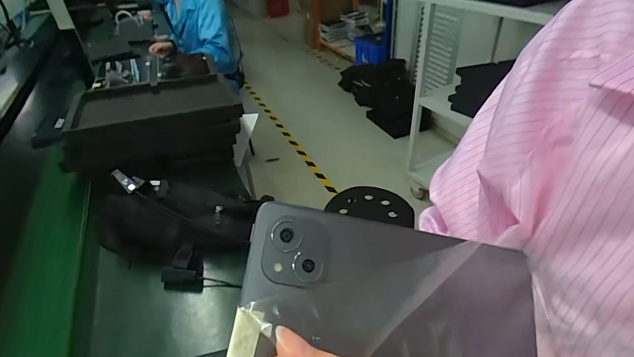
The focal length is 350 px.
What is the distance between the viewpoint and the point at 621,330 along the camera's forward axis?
0.17 m

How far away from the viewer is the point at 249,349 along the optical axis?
6.26 inches

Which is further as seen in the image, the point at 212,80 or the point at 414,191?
the point at 414,191

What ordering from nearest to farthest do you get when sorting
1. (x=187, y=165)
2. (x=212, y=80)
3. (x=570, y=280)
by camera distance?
(x=570, y=280) → (x=187, y=165) → (x=212, y=80)

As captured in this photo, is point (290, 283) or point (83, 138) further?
point (83, 138)

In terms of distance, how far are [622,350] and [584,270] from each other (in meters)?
0.04

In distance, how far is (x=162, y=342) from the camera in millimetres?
593

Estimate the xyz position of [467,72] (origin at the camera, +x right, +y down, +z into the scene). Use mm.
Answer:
(683, -479, 1592)

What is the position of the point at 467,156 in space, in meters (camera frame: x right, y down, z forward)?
(0.118, -0.017, 0.276)

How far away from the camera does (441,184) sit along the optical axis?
289mm

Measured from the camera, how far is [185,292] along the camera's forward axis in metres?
0.69

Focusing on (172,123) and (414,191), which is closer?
(172,123)

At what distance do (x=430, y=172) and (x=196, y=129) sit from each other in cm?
134.2

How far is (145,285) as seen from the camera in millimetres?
698

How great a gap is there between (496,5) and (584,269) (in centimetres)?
140.4

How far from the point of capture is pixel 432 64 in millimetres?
2255

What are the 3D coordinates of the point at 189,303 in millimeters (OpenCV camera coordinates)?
(-240, 236, 664)

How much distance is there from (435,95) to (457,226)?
1446mm

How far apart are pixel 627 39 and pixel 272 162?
2.19 m

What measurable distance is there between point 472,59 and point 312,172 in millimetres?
1140

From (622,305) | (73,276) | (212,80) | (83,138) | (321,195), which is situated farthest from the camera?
(321,195)

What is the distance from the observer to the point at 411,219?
4.026 feet

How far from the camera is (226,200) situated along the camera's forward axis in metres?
0.78
